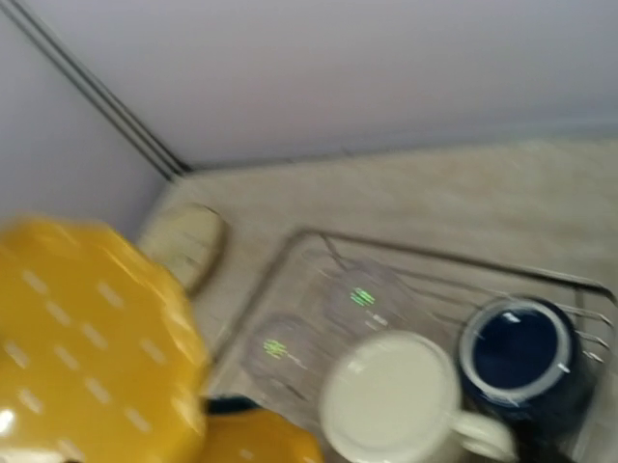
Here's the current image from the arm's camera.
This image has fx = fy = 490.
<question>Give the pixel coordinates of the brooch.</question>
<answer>I can't see the brooch here.</answer>
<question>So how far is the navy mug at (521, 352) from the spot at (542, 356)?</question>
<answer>About 14 mm.</answer>
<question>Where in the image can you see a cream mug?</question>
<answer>(391, 397)</answer>
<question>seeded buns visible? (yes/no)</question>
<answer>No.</answer>
